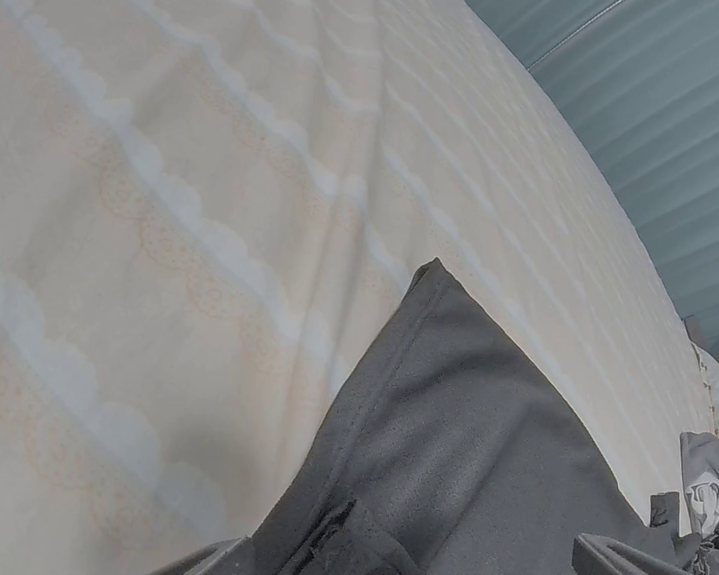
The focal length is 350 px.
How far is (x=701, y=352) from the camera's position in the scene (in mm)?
985

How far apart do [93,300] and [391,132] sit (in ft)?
0.719

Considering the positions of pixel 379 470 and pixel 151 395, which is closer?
pixel 151 395

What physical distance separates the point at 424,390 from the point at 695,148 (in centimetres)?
156.2

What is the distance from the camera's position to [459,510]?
13.6 cm

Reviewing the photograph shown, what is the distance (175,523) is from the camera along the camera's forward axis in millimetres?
87

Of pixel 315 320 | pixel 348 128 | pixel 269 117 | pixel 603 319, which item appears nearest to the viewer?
pixel 315 320

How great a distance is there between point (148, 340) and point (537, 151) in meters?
0.571

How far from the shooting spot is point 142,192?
13.5 centimetres

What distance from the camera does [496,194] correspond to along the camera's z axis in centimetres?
32.0

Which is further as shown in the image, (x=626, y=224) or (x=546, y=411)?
(x=626, y=224)

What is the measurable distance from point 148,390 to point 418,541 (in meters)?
0.120

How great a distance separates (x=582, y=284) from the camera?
1.217 ft

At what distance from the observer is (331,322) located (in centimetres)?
15.2

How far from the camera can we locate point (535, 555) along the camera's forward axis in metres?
0.145

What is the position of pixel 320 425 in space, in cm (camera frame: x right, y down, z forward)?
(-1.6, 5.2, 12.7)

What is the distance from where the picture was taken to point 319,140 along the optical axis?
0.673ft

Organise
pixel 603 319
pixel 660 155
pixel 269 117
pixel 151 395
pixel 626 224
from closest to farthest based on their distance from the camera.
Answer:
pixel 151 395, pixel 269 117, pixel 603 319, pixel 626 224, pixel 660 155

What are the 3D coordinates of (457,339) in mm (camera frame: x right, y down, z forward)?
(54, 28, 186)

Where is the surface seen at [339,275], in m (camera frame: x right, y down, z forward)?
(-0.009, -0.006, 0.166)

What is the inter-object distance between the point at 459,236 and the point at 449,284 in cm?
5.8

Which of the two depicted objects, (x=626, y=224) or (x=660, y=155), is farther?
(x=660, y=155)

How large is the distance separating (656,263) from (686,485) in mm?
1220
